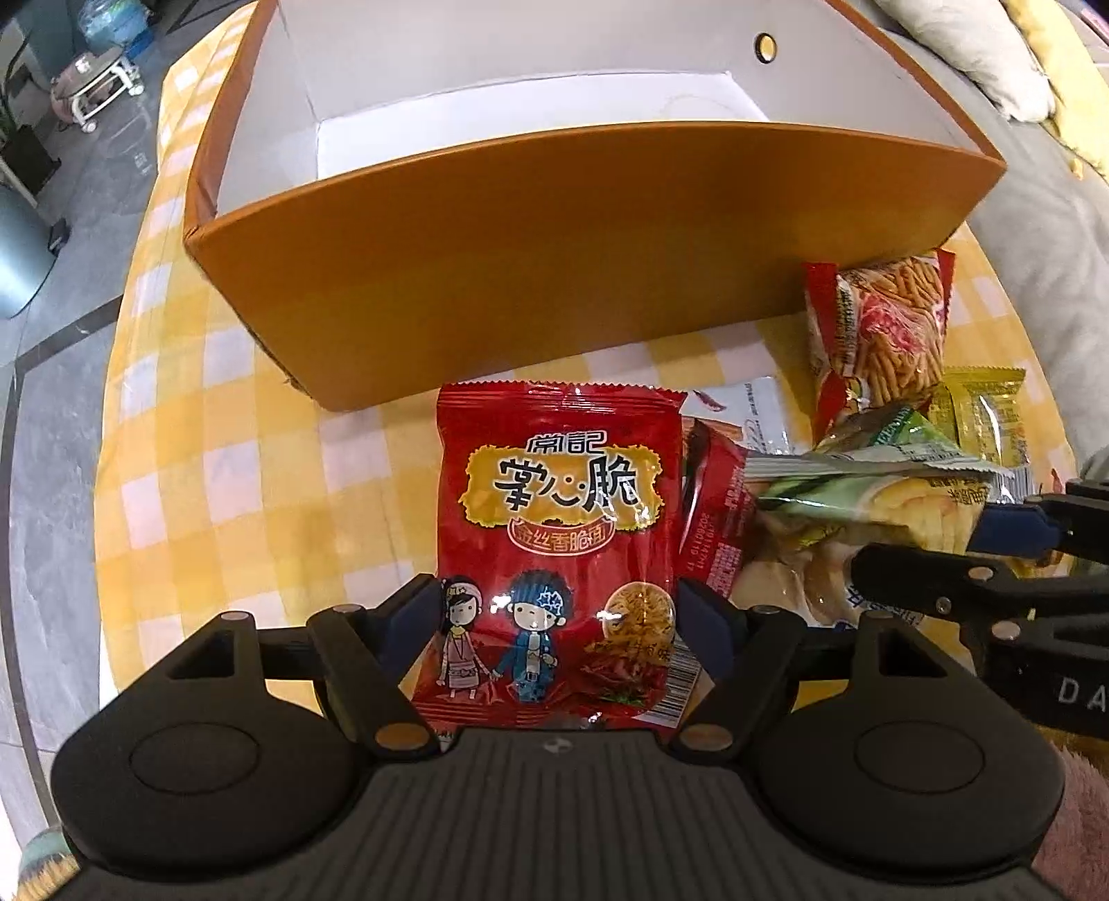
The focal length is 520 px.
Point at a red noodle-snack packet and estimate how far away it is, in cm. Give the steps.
Position in the image: (560, 483)
Edges: (439, 553), (674, 566)
Apparent size = √((674 - 439)² + (566 - 553)²) = 235 px
Physical size ≈ 7.3 cm
Distance from the camera = focal length × physical size / apparent size = 520 × 7.3 / 235 = 16.2 cm
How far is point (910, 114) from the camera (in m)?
0.164
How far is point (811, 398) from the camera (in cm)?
20.9
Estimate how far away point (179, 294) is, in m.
0.209
